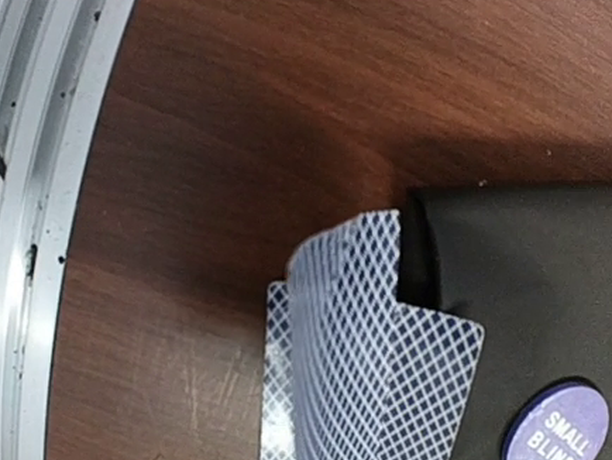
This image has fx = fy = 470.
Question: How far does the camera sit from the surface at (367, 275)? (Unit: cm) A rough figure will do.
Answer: 10 centimeters

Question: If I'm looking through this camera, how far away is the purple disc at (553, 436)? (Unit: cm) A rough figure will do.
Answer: 14 centimeters

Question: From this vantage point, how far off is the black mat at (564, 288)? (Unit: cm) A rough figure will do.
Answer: 13 centimeters

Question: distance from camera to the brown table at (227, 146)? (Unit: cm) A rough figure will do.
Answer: 13 centimeters

